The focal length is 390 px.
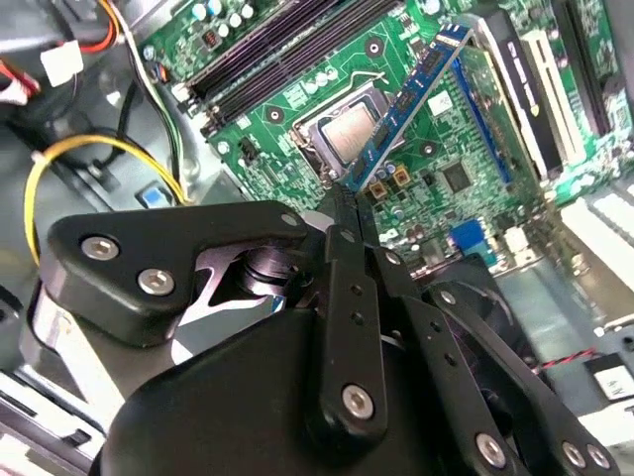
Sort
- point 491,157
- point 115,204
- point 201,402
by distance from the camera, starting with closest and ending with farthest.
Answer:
point 201,402 < point 491,157 < point 115,204

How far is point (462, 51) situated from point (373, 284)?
0.165 meters

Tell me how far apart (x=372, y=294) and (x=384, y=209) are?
20.3 centimetres

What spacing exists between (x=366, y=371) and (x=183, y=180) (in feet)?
0.787

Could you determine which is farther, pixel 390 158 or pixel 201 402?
pixel 390 158

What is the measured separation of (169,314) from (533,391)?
0.287 ft

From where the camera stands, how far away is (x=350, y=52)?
23.9 centimetres

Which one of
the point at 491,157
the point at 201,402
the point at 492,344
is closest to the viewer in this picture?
the point at 201,402

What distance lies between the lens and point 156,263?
0.078 m

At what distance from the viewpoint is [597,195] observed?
0.271 metres

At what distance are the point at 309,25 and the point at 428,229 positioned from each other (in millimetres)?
165

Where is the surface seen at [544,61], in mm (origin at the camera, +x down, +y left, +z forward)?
(-99, -132, 224)

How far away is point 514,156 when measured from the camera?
21.3 centimetres

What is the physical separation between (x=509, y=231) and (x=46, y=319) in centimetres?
27.1

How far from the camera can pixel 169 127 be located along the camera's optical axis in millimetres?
264

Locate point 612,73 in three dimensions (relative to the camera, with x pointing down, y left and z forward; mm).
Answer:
(-97, -180, 235)

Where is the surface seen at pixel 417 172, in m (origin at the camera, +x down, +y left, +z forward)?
(-0.044, -0.072, 0.277)

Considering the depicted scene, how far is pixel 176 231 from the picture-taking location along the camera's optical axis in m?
0.089

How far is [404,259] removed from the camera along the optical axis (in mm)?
315

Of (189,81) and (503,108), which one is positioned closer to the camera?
(503,108)

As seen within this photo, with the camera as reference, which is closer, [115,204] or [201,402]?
[201,402]

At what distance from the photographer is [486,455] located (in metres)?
0.066

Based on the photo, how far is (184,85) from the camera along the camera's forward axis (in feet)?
0.776
